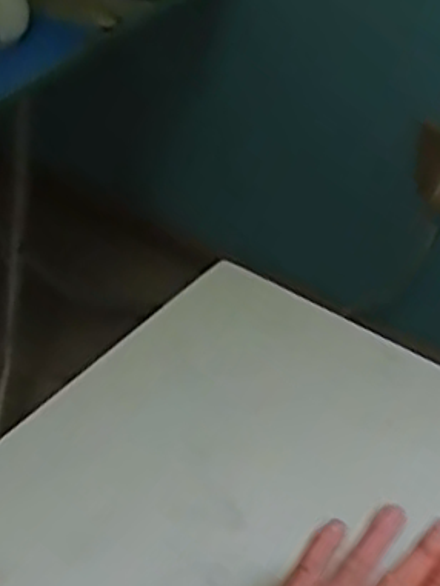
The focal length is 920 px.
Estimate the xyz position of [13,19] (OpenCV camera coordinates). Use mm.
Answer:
(-193, -255, 902)

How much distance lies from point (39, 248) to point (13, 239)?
0.148ft

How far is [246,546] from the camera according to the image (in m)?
0.568

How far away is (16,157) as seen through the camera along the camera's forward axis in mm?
1045

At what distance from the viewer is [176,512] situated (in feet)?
1.934

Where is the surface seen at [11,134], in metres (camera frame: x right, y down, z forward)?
(-0.222, -0.168, 1.019)

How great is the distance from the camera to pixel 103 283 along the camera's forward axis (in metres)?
1.248

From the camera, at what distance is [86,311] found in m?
1.256

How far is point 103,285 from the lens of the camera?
4.101ft

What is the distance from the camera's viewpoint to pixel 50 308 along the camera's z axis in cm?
121.7

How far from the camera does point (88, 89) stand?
3.386 feet

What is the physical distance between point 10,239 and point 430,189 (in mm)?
490

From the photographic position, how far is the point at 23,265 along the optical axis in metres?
1.158

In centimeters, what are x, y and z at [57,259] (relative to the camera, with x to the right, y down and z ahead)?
(-20.4, -4.1, 118.3)

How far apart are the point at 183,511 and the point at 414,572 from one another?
6.54 inches
